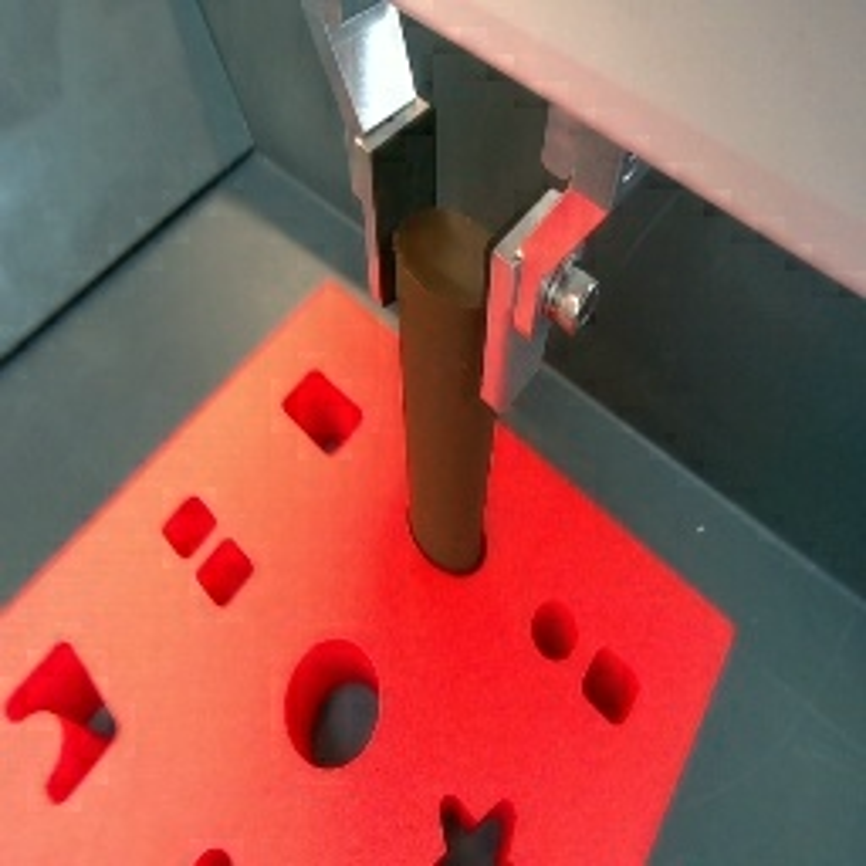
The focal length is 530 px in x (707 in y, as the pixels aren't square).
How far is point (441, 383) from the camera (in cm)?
14.8
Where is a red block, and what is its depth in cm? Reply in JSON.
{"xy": [553, 698], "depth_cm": 19.8}
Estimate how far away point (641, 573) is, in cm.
21.9
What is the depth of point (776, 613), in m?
0.26
